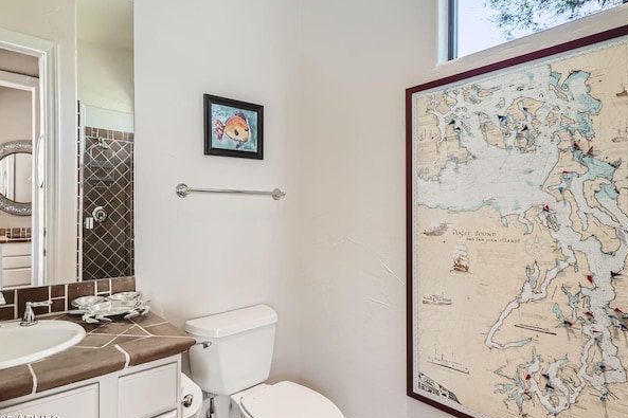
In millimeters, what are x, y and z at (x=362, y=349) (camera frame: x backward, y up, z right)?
(-1767, -691, 239)

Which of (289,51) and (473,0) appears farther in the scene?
(289,51)

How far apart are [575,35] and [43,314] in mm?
2047

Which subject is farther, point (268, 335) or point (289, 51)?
point (289, 51)

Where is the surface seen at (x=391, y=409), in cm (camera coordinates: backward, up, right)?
(-163, -91, 35)

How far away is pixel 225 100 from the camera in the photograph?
71.4 inches

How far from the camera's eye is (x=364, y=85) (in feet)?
5.79

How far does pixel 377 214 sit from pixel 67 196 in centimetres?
128

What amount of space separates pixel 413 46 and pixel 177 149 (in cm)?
114

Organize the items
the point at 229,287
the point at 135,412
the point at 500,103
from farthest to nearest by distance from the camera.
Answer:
the point at 229,287, the point at 500,103, the point at 135,412

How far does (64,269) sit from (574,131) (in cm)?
185

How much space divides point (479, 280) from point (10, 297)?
5.53ft

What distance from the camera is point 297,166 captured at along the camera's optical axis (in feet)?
6.92

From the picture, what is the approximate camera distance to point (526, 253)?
1214 mm

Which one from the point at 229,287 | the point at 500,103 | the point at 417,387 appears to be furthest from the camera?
the point at 229,287

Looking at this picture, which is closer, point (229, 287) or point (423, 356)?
point (423, 356)

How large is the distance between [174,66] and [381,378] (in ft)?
5.62

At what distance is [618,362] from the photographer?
104cm

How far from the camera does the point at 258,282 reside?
6.38 ft

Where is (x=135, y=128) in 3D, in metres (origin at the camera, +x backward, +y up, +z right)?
(-1.55, 0.34, -0.75)

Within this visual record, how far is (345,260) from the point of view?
1.85 m

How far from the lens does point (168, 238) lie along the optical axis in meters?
1.64

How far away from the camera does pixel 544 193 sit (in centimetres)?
118
